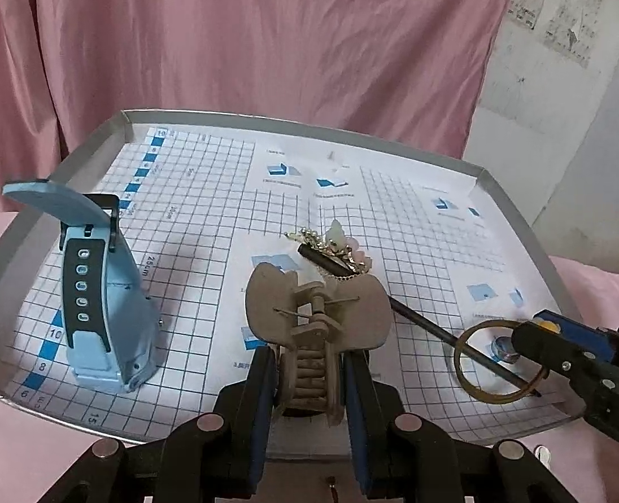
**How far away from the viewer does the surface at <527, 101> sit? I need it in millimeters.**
Maybe 726 mm.

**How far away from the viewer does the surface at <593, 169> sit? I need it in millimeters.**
Maybe 773 mm.

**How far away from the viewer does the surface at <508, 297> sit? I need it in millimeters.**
Maybe 227 mm.

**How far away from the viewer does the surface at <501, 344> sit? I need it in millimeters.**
Maybe 190 mm.

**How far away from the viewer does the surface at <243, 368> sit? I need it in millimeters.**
Maybe 152 mm.

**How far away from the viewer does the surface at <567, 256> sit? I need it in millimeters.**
Maybe 883 mm.

